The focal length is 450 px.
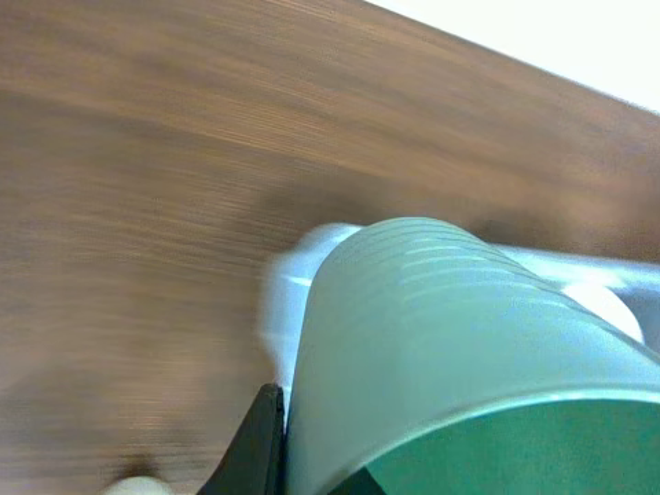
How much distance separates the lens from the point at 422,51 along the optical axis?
41.5 centimetres

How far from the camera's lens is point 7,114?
0.944 feet

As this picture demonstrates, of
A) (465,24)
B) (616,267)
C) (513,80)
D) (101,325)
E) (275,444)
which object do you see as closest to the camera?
(275,444)

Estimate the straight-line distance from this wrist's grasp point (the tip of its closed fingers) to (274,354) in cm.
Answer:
27.9

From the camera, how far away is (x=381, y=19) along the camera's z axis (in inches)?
15.66

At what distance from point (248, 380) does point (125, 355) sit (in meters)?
0.097

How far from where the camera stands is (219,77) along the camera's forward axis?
344 millimetres

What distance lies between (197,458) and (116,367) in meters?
0.097

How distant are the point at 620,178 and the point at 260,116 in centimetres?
41.2

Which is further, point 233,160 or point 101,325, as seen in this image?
point 233,160

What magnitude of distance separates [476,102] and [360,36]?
13.1 centimetres

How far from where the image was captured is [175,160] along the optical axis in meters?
0.332

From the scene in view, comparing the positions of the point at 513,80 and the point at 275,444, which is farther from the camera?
the point at 513,80

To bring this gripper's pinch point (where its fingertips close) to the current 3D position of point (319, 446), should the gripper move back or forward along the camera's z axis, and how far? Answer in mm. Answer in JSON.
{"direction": "back", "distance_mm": 29}

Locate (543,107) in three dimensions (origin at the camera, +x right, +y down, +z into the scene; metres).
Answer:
(0.218, -0.143, 0.473)

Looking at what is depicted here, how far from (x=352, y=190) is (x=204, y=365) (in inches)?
7.49

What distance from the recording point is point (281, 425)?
79 millimetres

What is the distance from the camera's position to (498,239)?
0.453 m

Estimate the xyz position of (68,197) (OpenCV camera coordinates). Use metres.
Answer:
(-0.187, -0.036, 0.304)

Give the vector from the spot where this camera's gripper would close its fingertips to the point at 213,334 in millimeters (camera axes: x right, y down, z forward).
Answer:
(-84, 35, 252)

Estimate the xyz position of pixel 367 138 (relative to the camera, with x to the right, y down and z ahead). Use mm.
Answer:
(32, -96, 395)

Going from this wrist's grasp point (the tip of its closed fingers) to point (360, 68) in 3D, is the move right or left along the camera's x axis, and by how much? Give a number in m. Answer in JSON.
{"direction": "right", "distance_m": 0.034}

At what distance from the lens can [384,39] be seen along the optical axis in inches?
15.72

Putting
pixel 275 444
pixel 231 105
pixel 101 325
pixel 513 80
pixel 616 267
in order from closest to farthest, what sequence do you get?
pixel 275 444 → pixel 101 325 → pixel 231 105 → pixel 513 80 → pixel 616 267

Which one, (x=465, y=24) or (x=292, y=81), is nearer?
(x=292, y=81)

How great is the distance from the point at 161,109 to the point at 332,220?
162mm

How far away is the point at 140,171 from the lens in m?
0.323
